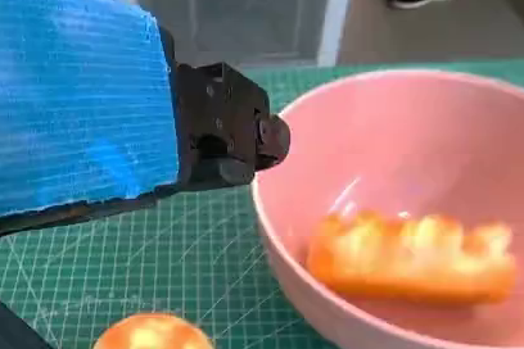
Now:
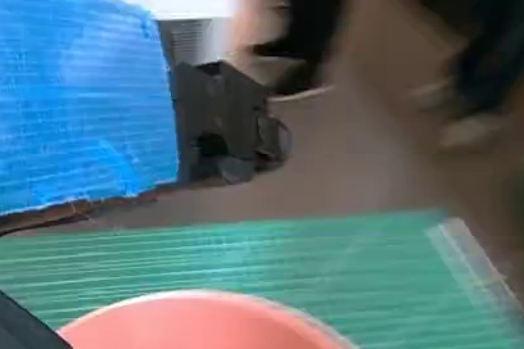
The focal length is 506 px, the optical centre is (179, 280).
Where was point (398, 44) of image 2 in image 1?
out of view
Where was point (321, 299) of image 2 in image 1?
hidden
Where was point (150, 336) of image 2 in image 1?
[379, 108]
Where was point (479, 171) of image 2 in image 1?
out of view
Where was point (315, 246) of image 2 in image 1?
hidden
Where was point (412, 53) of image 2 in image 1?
out of view
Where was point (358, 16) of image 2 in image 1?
out of view
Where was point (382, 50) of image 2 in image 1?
out of view
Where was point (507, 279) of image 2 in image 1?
out of view
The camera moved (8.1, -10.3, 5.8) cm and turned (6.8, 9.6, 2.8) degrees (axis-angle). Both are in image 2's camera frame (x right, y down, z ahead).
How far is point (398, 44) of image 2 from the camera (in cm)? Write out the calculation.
In image 1: out of view, so can't triangulate
Depth ≈ 246.4 cm
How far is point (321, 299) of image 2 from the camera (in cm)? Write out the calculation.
In image 1: hidden, so can't triangulate
Depth ≈ 40.8 cm
